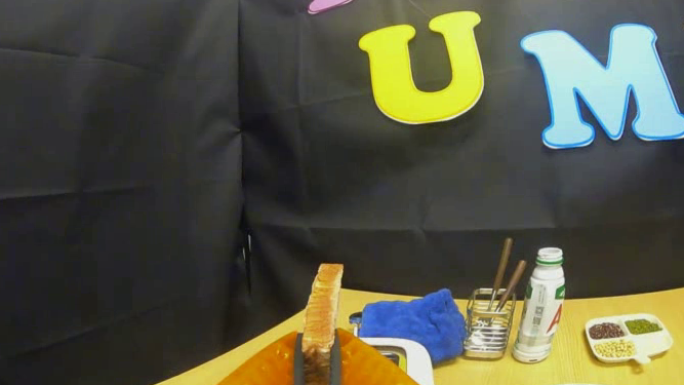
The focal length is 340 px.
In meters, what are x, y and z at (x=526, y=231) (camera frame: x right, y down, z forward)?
(0.389, 0.091, 0.627)

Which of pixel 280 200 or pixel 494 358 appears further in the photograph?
pixel 280 200

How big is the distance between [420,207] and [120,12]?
99.9cm

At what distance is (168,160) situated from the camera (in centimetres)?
82.0

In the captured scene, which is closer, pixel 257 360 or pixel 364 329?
pixel 257 360

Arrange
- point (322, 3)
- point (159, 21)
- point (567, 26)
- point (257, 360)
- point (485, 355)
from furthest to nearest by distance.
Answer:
point (322, 3) > point (159, 21) > point (567, 26) > point (485, 355) > point (257, 360)

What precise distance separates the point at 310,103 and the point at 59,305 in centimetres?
89.4

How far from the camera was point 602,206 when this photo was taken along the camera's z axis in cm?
53.3

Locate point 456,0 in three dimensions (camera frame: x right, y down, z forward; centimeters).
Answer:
(29.6, -55.0, 67.6)

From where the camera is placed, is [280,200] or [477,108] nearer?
[477,108]

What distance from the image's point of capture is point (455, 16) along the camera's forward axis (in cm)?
68.2

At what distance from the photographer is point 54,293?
515 mm

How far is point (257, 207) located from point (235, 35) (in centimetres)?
69.9

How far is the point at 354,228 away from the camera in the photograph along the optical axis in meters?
0.850

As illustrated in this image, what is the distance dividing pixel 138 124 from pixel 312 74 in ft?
1.655

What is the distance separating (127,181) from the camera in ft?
2.337

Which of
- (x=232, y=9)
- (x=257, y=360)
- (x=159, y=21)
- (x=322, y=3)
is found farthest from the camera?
(x=232, y=9)

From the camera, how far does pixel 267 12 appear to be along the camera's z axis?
3.275ft

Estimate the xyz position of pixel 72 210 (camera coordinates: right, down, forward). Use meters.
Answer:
(-0.608, 0.044, 0.580)

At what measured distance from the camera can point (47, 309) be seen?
0.490 m

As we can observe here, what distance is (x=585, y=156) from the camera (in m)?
0.550

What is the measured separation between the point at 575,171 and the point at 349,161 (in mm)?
544

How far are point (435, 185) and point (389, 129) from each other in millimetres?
189
